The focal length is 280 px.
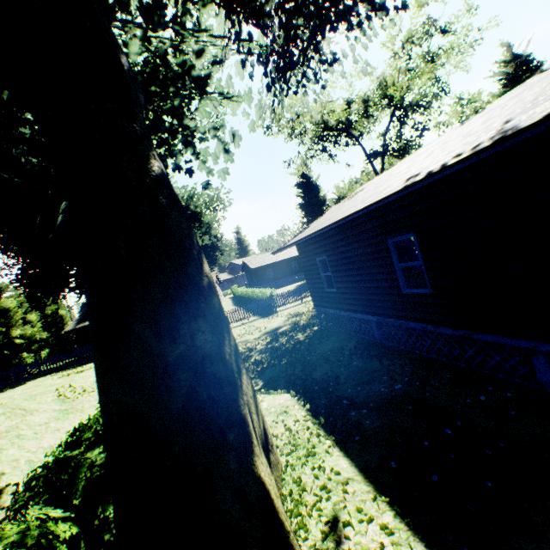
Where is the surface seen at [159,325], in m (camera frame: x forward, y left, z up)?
(3.13, 1.32, -0.57)

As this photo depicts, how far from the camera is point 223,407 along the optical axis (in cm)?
305

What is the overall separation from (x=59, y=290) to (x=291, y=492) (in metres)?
36.9

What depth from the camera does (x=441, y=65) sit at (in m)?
18.7

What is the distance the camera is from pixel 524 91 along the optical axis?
625 cm

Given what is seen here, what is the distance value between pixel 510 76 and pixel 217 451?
112 feet

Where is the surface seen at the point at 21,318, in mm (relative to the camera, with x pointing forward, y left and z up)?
(41125, 37848, -6490)

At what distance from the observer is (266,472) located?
3.23 meters

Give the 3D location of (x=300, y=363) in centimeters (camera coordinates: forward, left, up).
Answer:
(1020, -94, -327)

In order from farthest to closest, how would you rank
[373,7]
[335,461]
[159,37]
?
[159,37] → [373,7] → [335,461]

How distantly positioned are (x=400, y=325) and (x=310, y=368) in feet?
10.9

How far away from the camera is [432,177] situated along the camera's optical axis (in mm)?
4598

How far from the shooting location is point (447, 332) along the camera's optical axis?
669cm

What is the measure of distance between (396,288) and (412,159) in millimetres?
4778

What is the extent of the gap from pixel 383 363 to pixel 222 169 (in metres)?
9.73

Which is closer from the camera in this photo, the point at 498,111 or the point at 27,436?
the point at 498,111

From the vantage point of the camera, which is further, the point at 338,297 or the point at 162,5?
the point at 338,297

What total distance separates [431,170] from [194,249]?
4.12m

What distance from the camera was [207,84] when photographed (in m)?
9.80

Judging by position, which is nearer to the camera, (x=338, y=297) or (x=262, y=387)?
(x=262, y=387)

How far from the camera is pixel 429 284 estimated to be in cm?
692

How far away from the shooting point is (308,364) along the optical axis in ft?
32.7

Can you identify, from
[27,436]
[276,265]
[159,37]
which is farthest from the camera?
[276,265]
